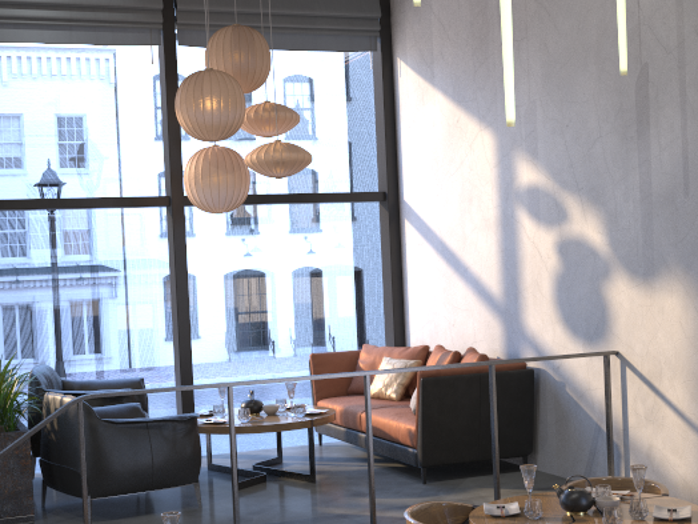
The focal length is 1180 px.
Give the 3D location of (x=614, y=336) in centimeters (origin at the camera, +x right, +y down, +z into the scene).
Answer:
(158, 44, 696)

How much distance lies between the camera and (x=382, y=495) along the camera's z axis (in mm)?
7277

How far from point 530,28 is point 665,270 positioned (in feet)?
6.85

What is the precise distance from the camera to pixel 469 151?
340 inches

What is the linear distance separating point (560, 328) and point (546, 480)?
0.98 m

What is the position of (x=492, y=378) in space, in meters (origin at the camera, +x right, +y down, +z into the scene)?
(0.81, 0.66, 6.64)

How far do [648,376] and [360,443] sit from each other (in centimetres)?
254

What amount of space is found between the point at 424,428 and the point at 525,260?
4.44 ft

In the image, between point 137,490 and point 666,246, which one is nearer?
point 666,246

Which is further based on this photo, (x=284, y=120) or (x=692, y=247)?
(x=284, y=120)

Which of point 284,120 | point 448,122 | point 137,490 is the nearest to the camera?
point 137,490

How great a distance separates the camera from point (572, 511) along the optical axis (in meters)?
5.48

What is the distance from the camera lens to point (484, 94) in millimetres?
8385

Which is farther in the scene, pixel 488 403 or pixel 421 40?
pixel 421 40

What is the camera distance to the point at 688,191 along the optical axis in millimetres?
6265

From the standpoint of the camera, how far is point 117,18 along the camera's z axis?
905 centimetres

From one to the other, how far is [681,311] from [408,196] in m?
3.68

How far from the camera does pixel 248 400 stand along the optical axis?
26.8 ft

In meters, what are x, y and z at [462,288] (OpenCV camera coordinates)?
(0.85, 0.20, 8.82)

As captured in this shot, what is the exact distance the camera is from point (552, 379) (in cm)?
765

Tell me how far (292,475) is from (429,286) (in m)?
2.13

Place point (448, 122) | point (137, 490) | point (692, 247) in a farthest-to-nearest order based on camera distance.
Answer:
point (448, 122), point (137, 490), point (692, 247)

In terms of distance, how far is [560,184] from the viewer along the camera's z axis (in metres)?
7.47
